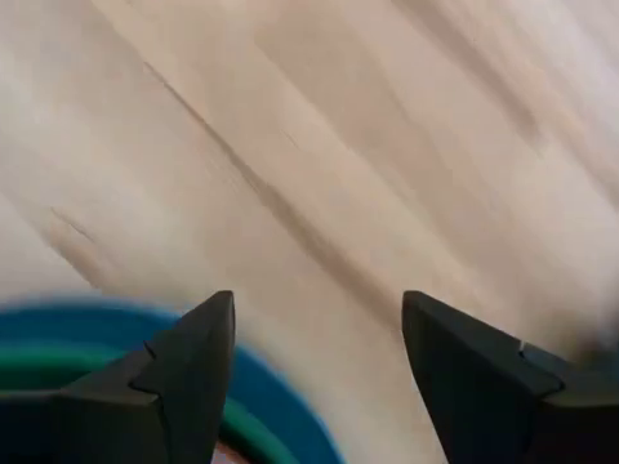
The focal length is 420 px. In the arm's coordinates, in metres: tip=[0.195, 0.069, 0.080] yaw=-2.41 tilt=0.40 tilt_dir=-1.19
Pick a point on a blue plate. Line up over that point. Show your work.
Blue plate: at (57, 324)
Going straight down, the gripper lands at: (277, 273)
Offset right in the image ~ -0.102 m
Offset up in the image ~ -0.022 m
Image right, in the arm's axes = (cos(yaw), sin(yaw)) = (cos(-2.41), sin(-2.41)) = (-0.744, -0.668)
Image up, in the arm's axes = (-sin(yaw), cos(yaw)) = (0.668, -0.744)
Move = offset right * image right + offset up * image up = -0.102 * (-0.744, -0.668) + (-0.022) * (0.668, -0.744) = (0.061, 0.085) m
Goal = tip + move = (0.195, 0.069) + (0.061, 0.085) = (0.256, 0.154) m
Distance to move = sqrt(0.061**2 + 0.085**2) = 0.105 m
Lined up before the move (within 0.02 m)? 0.105 >= 0.02, so no
